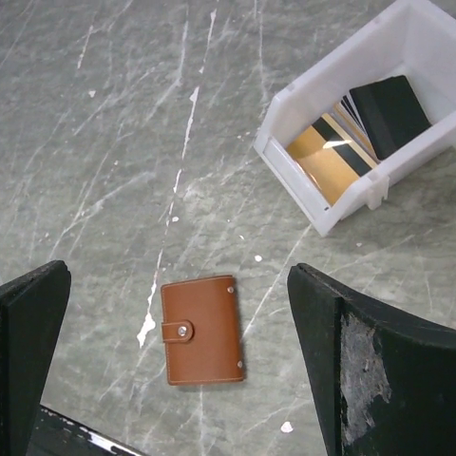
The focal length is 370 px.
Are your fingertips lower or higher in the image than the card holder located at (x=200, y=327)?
Higher
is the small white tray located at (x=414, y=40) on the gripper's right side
Yes
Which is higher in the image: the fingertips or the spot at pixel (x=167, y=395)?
The fingertips
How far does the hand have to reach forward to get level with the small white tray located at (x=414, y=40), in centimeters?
25.6 cm
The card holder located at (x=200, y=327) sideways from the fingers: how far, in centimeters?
Right 1.1 cm
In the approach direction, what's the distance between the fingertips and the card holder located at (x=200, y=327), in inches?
3.1 in
